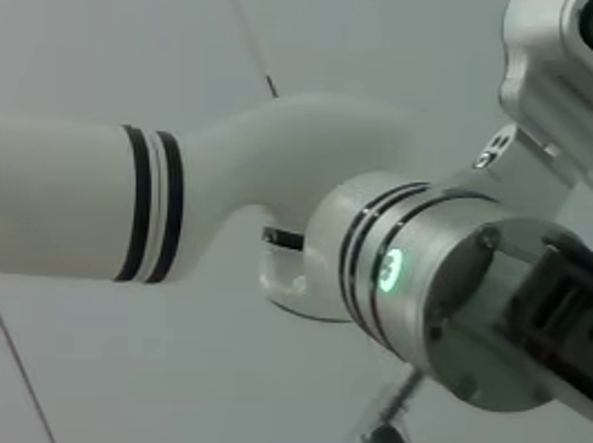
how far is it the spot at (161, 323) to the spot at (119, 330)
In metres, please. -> 0.05
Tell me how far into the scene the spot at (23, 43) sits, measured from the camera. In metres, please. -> 1.46
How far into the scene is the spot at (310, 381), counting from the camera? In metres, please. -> 1.41
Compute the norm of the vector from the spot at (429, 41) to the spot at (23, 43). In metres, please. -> 0.42
